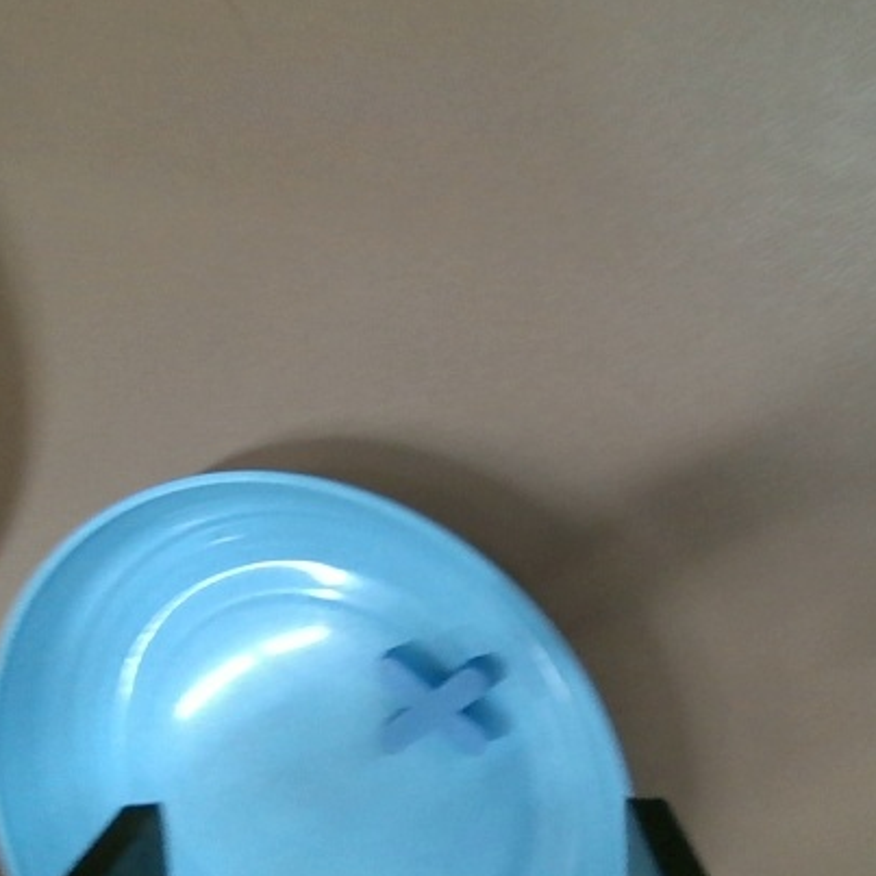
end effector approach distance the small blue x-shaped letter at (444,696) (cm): 6.9
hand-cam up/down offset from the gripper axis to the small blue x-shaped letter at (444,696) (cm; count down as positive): -0.1
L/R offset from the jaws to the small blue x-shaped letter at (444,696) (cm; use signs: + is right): 0.9
